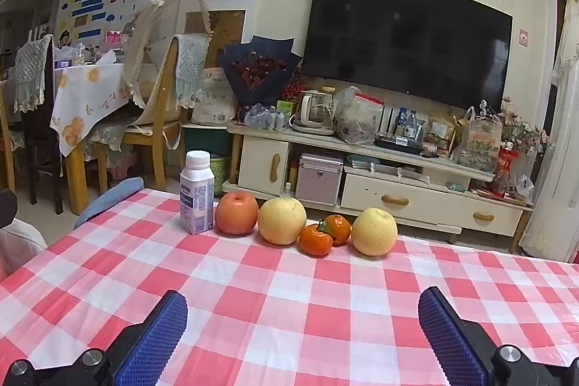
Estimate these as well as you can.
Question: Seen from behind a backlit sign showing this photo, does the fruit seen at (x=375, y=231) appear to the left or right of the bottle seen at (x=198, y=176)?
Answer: Left.

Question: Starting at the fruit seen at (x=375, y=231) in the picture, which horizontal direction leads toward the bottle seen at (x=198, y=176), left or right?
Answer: Left.

